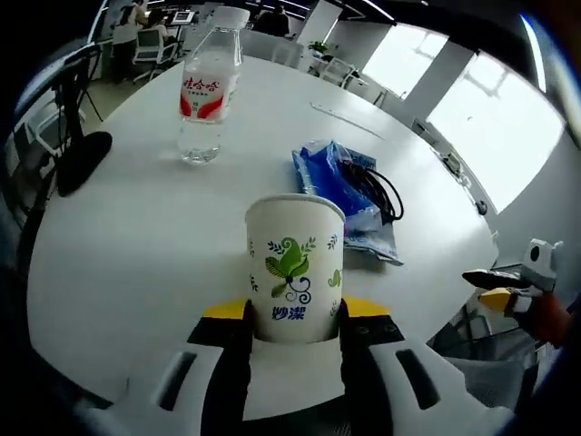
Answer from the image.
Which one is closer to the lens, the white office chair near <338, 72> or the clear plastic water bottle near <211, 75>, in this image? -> the clear plastic water bottle
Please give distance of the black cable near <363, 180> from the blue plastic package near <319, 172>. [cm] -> about 8.5 centimetres
